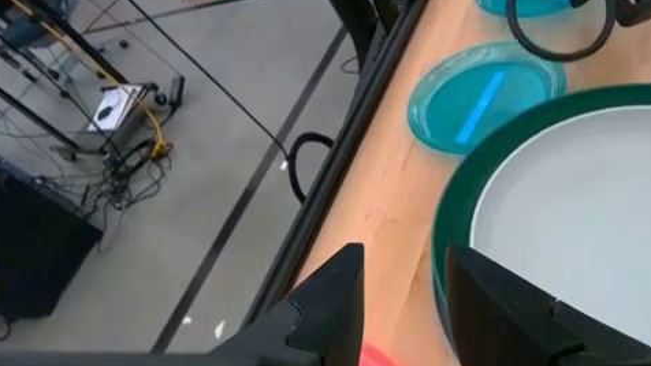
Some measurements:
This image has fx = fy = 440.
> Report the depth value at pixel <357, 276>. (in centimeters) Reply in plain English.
The depth of pixel <357, 276> is 8.5 cm.
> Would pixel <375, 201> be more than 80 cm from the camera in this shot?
no
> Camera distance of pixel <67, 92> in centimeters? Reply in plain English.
Relative to the camera, pixel <67, 92> sits at a depth of 347.1 cm.
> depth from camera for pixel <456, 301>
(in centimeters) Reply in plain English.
Measured from the camera, pixel <456, 301> is 10.2 cm away.
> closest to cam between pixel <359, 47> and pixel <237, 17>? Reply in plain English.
Of pixel <359, 47> and pixel <237, 17>, the one in front from the camera's view is pixel <359, 47>.
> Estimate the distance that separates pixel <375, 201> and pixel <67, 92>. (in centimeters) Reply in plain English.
The real-world distance between pixel <375, 201> and pixel <67, 92> is approximately 367.4 cm.
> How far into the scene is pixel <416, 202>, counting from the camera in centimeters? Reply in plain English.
In this image, the depth of pixel <416, 202> is roughly 40.6 cm.
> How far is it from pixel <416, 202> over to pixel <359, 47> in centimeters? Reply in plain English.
A string stretched from pixel <416, 202> to pixel <359, 47> would measure 157.2 cm.
